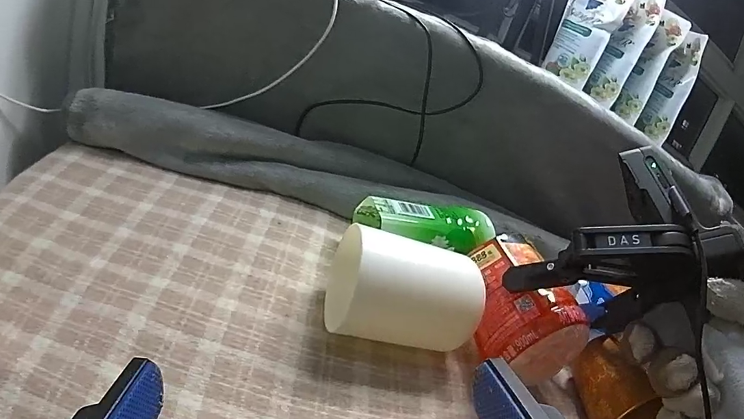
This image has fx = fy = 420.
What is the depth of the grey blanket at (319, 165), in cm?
40.1
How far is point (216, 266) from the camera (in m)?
0.296
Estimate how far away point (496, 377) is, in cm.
9.9
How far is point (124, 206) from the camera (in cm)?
31.4
